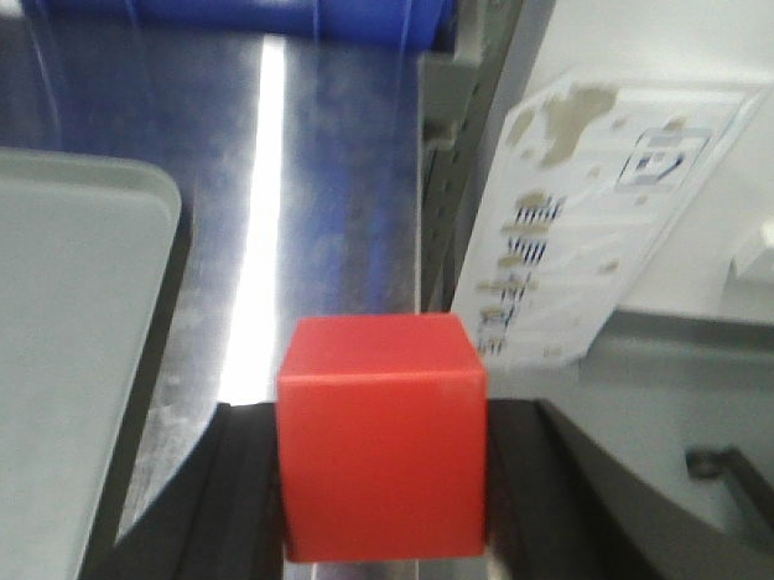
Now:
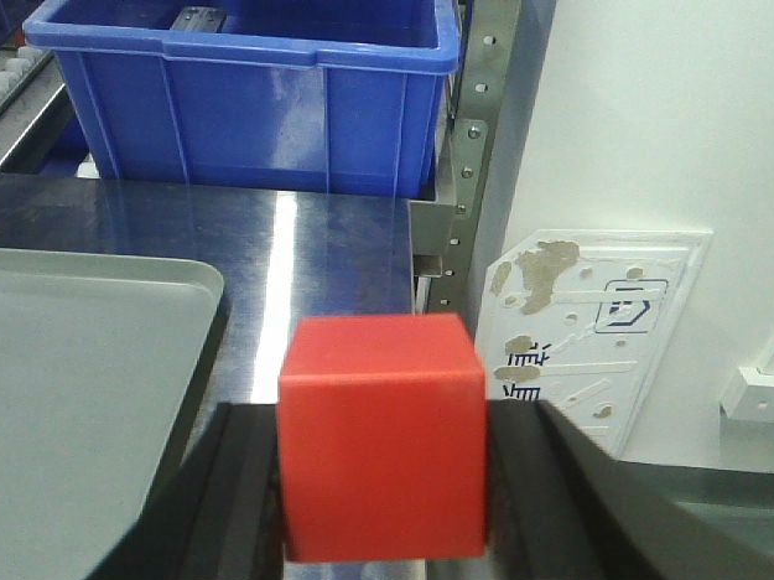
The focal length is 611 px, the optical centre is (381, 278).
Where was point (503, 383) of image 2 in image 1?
[508, 237]
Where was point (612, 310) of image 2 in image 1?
[640, 163]
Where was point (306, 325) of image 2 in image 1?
moved
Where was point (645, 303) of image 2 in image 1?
[679, 156]
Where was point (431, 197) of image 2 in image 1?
[450, 48]
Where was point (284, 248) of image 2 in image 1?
[260, 134]
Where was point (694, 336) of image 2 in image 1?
[723, 192]
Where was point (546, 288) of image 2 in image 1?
[571, 138]
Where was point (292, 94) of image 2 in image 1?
out of view
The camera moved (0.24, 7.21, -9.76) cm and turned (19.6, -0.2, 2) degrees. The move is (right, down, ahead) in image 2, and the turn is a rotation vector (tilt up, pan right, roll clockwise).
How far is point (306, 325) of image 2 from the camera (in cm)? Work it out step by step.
Same point in image 1: it moved, so can't triangulate
Estimated depth ~ 12.0 cm
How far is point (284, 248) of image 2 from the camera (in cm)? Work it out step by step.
Same point in image 1: (260, 134)
Lens distortion: small
With the camera's turn undone = (260, 134) rotated by (-19.6, 0.2, -2) degrees = (263, 350)
Parallax in y = 350 - 248 = 102 px
Pixels from centre = 350 - 278 = 72 px
Depth = (focal length * move down - pixels from centre * move ahead) / parallax = (611 * 7.21 - 72 * (-9.76)) / 102 = (4405.31 - (-702.72)) / 102 = 5108.03 / 102 = 50.1 cm
